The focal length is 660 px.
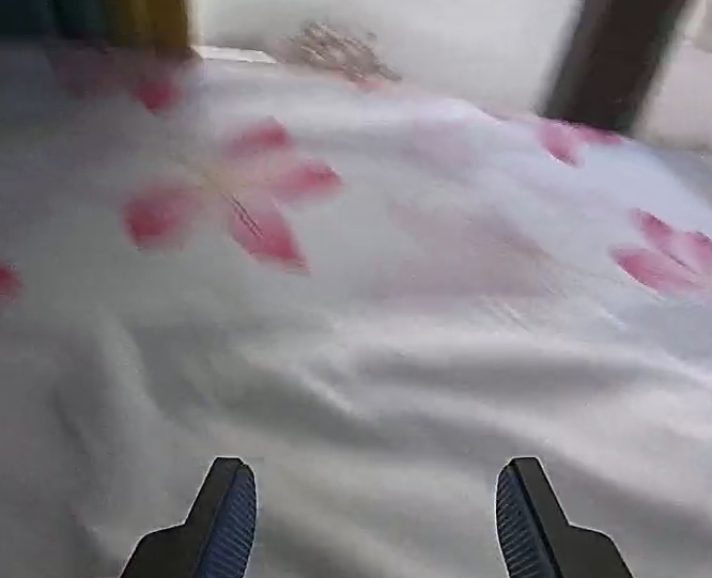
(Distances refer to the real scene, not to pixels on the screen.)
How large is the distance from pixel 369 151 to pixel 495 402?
0.159m

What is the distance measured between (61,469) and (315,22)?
1704mm

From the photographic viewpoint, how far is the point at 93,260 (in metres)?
0.235

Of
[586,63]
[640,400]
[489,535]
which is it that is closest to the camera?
[489,535]

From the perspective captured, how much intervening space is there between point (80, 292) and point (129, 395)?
0.050 meters

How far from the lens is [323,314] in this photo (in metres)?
0.242

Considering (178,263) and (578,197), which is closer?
(178,263)

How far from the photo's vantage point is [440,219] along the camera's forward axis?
30.4cm

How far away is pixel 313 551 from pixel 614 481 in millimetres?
111

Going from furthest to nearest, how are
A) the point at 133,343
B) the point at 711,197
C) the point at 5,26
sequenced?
the point at 711,197 → the point at 5,26 → the point at 133,343

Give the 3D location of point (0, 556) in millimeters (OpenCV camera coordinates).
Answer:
(-95, 70, 147)

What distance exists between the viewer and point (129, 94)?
1.050 feet

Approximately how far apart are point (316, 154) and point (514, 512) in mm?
241

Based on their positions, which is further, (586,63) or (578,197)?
(586,63)

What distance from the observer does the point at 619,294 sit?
294mm

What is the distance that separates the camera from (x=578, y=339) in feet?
0.864

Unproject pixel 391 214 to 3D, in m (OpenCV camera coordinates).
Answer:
(0.016, -0.034, 0.298)

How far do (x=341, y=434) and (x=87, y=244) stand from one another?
0.125 m

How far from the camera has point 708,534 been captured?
200 millimetres

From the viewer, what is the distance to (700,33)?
178.0cm

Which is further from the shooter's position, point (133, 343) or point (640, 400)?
point (640, 400)

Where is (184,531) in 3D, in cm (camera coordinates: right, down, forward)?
(-2.6, 3.7, 9.3)

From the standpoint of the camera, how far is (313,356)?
22.3 cm
